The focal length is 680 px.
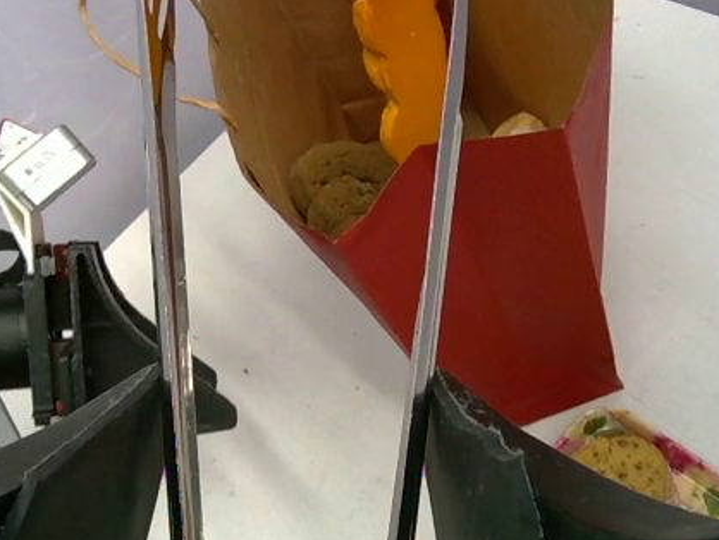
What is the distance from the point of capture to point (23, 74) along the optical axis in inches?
24.38

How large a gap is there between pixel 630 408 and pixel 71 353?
1.160ft

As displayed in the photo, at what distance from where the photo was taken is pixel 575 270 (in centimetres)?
33.1

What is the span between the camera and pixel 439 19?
500 mm

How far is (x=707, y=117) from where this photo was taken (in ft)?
1.787

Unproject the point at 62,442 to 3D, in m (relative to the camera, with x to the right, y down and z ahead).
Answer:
(-0.043, 0.025, 0.095)

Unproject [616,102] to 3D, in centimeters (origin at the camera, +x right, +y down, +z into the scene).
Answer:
(21.4, -13.9, 58.1)

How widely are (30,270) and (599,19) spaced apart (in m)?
0.293

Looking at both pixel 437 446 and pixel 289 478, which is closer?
pixel 437 446

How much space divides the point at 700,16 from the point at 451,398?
0.593 m

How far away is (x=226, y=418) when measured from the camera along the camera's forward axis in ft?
1.133

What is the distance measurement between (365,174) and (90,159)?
0.489 ft

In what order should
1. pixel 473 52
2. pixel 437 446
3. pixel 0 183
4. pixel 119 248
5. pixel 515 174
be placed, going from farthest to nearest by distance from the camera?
1. pixel 119 248
2. pixel 473 52
3. pixel 0 183
4. pixel 515 174
5. pixel 437 446

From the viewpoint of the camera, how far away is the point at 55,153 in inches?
12.97

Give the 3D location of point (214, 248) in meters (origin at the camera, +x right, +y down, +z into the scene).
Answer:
(-0.145, -0.021, 0.668)

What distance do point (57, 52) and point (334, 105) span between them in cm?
27.7

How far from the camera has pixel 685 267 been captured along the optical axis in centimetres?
49.2

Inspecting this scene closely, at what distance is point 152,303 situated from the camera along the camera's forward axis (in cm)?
65.9

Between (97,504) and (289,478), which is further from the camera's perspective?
(289,478)

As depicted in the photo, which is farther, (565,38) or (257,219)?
(257,219)

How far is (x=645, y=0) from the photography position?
62.4cm

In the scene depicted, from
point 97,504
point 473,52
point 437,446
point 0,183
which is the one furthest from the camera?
point 473,52

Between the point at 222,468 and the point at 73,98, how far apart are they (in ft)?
1.289
